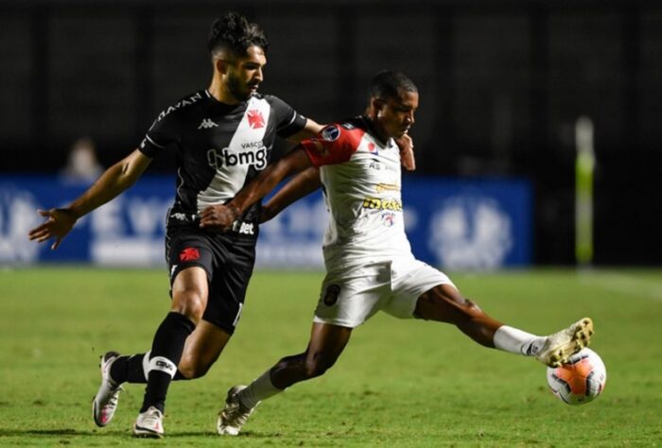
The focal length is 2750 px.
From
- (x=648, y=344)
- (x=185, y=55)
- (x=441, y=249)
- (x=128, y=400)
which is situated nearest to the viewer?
(x=128, y=400)

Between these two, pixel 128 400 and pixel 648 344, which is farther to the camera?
pixel 648 344

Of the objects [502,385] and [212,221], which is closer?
[212,221]

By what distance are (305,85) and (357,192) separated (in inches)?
1648

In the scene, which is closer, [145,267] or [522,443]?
[522,443]

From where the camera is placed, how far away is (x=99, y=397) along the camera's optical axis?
52.2 feet

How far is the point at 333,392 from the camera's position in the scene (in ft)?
65.7

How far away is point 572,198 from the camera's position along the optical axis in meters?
53.7

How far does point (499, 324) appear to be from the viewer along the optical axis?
15.1 meters

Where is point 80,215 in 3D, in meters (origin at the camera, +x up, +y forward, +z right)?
(0.05, 15.95, -1.45)

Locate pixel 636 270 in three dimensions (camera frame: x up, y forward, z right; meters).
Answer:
(-0.90, 53.09, 5.90)

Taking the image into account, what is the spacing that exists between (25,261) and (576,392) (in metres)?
34.7

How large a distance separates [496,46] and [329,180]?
1676 inches

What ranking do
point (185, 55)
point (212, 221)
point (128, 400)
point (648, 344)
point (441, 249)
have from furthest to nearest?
point (185, 55), point (441, 249), point (648, 344), point (128, 400), point (212, 221)

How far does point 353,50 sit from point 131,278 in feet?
46.9

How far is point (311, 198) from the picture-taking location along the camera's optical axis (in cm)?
4781

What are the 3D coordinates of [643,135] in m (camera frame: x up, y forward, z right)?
(1.84, 57.44, 6.52)

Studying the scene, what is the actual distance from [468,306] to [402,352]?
415 inches

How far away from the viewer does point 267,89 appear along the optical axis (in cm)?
5600

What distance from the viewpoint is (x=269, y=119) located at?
16.2 meters

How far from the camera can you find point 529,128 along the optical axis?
57.2m

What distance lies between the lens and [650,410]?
17.9 meters

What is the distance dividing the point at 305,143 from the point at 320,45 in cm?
4310
